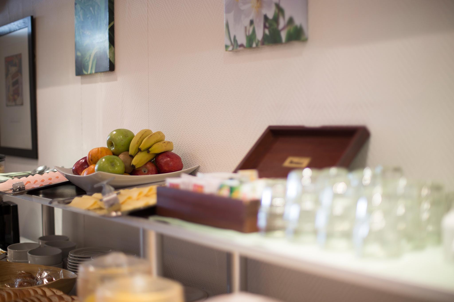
**What would the bowl of fruit seen at (128, 161) measure tip to tip (centimetres)?**
37 cm

**How wide must the gripper open to fit around the bunch of bananas (centimetres)?**
11 cm

**Is the wooden box seen at (269, 164) nearer the camera than the bunch of bananas, or is it the reverse?**
the wooden box

**For this image, determine the depth of the bowl of fruit seen at (128, 161). Measure in centimetres.**
165 cm

